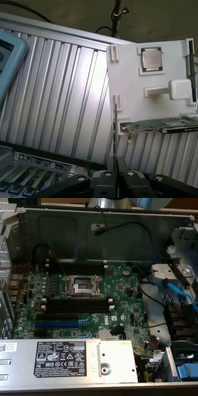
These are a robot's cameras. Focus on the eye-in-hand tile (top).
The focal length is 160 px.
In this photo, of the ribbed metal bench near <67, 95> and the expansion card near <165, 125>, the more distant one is the ribbed metal bench.
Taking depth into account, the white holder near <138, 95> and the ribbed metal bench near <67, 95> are 16.4 cm apart.
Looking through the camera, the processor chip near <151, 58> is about 35.7 cm away.
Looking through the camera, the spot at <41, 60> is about 38.5 cm away.
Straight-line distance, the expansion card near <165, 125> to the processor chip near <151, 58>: 14.8 cm.
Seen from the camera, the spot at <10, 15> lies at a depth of 38.5 cm.
